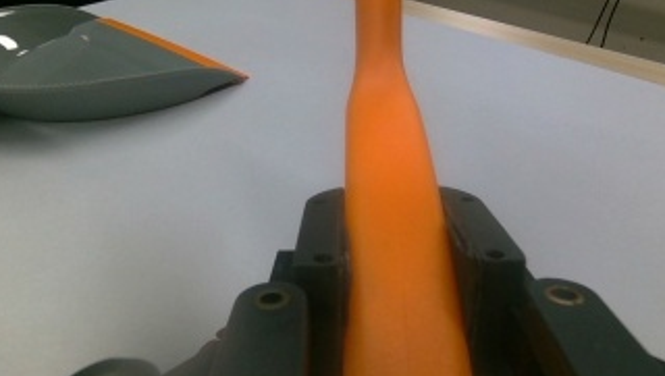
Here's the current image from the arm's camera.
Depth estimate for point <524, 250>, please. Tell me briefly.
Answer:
The depth of point <524, 250> is 19.0 centimeters.
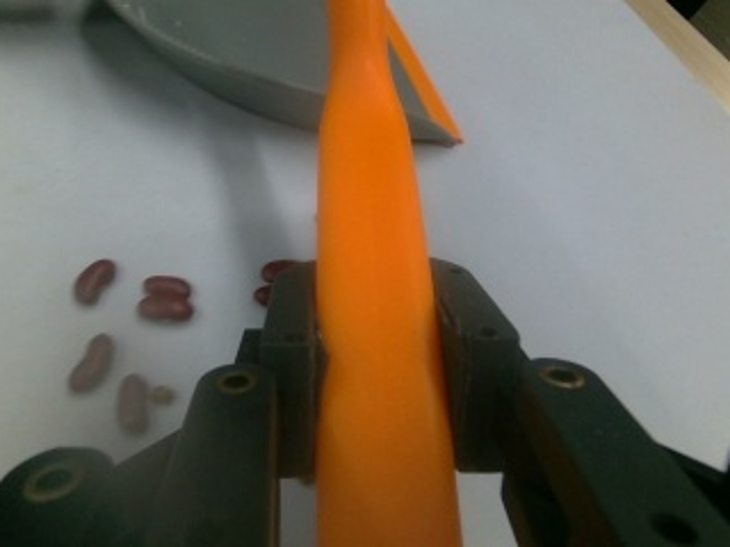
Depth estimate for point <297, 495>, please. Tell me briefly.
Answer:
The depth of point <297, 495> is 11.2 centimeters.
